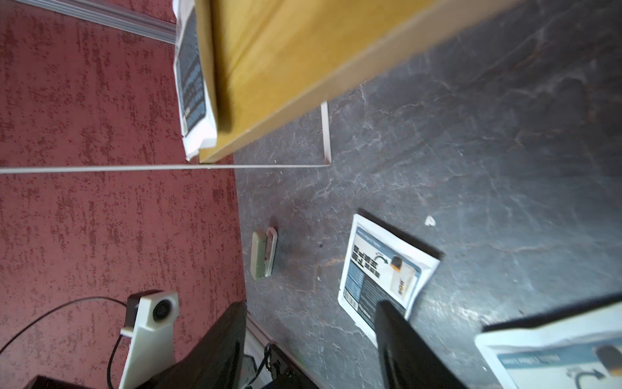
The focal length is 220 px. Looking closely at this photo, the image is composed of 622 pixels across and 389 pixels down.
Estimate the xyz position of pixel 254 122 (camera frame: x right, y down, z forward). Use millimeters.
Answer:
(-23, -27, 94)

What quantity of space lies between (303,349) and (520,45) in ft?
1.45

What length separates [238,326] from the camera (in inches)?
3.46

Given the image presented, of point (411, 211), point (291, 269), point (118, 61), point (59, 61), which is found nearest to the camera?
point (411, 211)

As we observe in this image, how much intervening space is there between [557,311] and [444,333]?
0.261ft

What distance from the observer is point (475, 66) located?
162 mm

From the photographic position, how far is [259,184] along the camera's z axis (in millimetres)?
484

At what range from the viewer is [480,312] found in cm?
16.9

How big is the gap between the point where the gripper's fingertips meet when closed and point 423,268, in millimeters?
142

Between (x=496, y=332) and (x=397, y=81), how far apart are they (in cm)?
20.7

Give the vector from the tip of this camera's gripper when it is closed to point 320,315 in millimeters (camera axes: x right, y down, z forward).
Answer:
(20, 128, 239)

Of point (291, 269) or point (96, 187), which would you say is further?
point (96, 187)

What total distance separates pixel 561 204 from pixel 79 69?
0.80 m

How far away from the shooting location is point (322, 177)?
1.020 ft

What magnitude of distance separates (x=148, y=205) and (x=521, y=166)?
0.67m

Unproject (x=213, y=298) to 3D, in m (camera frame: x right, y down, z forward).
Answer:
(-0.263, 0.283, 0.615)

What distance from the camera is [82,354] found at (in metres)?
0.46

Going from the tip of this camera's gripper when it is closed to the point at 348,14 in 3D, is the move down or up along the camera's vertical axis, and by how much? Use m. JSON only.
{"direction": "up", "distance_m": 0.088}

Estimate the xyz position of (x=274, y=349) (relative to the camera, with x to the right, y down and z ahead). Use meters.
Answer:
(-0.068, 0.306, 0.449)

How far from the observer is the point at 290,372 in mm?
401

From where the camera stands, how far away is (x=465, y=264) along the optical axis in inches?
6.91

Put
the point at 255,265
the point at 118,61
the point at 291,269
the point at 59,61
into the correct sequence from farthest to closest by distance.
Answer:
the point at 118,61 > the point at 59,61 > the point at 255,265 > the point at 291,269

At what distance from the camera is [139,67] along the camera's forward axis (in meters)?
0.55

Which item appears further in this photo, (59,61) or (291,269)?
(59,61)

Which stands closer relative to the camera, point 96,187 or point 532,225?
point 532,225

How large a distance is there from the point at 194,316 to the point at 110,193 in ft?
1.16

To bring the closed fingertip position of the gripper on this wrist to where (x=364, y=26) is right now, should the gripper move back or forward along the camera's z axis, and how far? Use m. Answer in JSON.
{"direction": "back", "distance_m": 0.049}
